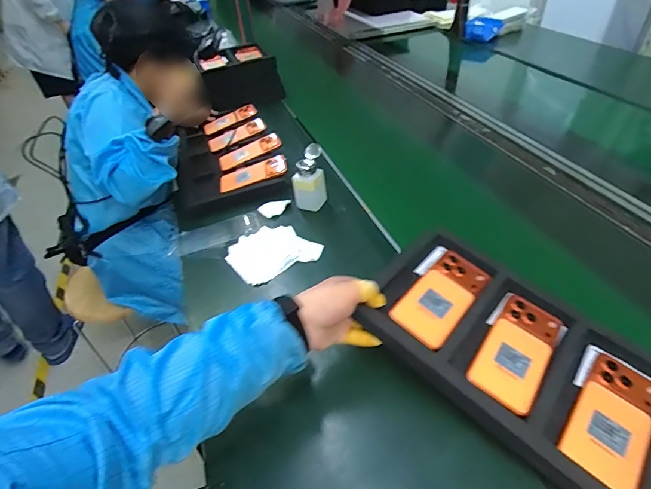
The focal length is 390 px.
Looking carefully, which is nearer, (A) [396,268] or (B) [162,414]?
(B) [162,414]

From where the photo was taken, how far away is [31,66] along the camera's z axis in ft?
7.153

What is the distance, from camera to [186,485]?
743 mm

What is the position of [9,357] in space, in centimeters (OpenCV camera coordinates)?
(-119.8, 42.7, 147.6)

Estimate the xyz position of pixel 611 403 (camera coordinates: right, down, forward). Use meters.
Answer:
(0.335, 0.186, 0.455)

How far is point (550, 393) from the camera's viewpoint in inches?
18.06

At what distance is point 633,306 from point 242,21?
64.42 inches

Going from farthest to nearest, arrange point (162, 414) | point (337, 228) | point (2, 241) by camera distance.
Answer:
point (2, 241) > point (337, 228) > point (162, 414)

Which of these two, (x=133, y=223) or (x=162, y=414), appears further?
(x=133, y=223)

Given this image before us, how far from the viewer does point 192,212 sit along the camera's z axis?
838 mm

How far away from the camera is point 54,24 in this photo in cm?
215.6

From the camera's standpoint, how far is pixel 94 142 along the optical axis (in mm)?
794

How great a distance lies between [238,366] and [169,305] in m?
0.730

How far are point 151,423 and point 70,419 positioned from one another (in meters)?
0.071

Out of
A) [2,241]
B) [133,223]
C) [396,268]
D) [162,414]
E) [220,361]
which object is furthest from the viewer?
[2,241]

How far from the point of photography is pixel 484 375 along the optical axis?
462mm

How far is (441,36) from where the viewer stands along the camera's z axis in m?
1.930

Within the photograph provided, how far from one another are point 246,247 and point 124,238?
1.290ft

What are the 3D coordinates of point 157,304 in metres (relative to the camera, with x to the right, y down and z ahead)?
(-0.457, 0.164, 1.061)

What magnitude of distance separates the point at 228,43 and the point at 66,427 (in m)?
1.456

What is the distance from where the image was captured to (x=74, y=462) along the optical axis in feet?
0.972

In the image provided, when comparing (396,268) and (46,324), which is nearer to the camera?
(396,268)

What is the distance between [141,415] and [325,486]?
0.226 meters
